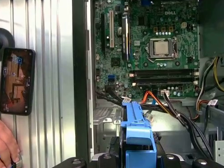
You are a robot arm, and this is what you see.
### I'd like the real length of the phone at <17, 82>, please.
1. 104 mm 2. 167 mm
2.

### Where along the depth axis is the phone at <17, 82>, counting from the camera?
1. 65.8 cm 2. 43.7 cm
2.

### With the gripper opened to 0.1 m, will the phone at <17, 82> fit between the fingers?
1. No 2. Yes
2.

